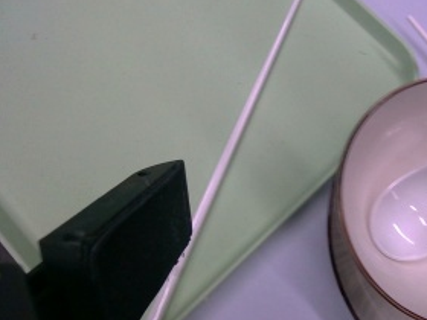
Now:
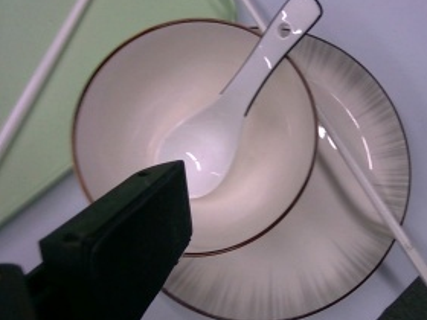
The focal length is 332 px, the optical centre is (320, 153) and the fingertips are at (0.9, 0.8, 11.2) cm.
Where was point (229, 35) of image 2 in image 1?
out of view
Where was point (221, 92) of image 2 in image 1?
out of view
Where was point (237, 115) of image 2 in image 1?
out of view
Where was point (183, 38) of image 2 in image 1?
[424, 96]
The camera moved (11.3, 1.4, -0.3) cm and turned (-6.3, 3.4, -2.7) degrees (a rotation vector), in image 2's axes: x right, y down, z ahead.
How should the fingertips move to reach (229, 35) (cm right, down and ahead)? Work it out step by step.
Same point in image 1: out of view, so can't triangulate
Depth: about 16.8 cm
Right of the camera = (x - centre x) * depth / focal length = (229 - 320) * 16.8 / 332 = -4.6 cm
Down from the camera = (y - centre y) * depth / focal length = (35 - 153) * 16.8 / 332 = -6.0 cm
Offset = (right, down, depth) - fingertips = (-4.6, -6.0, 16.8) - (0.9, 0.8, 11.2) = (-5.5, -6.8, 5.6) cm
Between the fingers? no
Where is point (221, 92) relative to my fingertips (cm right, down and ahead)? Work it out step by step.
Same point in image 1: out of view, so can't triangulate
Depth: about 17.7 cm
Right of the camera = (x - centre x) * depth / focal length = (221 - 320) * 17.7 / 332 = -5.3 cm
Down from the camera = (y - centre y) * depth / focal length = (92 - 153) * 17.7 / 332 = -3.3 cm
Offset = (right, down, depth) - fingertips = (-5.3, -3.3, 17.7) - (0.9, 0.8, 11.2) = (-6.2, -4.1, 6.5) cm
Between the fingers? no
